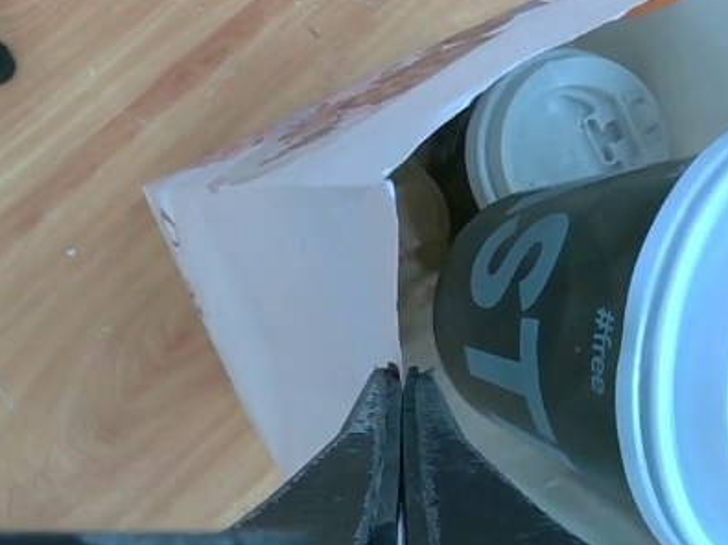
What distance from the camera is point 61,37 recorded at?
39.7 centimetres

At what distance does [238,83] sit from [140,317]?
12.8 cm

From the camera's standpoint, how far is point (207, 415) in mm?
394

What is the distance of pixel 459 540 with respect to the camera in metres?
0.073

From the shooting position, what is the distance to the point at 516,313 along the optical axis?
0.169 meters

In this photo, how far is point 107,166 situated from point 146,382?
0.349 ft

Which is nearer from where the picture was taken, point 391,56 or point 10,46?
point 10,46

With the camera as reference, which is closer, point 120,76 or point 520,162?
point 520,162

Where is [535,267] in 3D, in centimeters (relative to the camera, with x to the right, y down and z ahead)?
(3.6, -0.1, 16.5)

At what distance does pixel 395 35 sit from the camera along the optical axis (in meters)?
0.436

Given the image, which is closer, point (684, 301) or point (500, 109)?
point (684, 301)

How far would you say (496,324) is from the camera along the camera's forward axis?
0.584 ft

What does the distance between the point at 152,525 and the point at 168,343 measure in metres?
0.087

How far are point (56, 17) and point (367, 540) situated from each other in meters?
0.386

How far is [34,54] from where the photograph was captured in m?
0.393

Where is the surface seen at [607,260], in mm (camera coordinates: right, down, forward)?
(44, -2, 142)

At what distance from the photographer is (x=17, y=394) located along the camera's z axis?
1.233ft

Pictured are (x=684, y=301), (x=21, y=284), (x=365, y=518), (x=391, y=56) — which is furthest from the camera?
(x=391, y=56)

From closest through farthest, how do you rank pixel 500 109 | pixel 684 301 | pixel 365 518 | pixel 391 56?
1. pixel 365 518
2. pixel 684 301
3. pixel 500 109
4. pixel 391 56

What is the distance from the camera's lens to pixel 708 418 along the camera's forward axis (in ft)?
0.400

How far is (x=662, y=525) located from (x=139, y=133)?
1.089 feet

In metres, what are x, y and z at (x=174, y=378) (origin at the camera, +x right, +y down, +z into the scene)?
(-0.092, 0.052, 0.392)

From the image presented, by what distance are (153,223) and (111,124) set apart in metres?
0.053
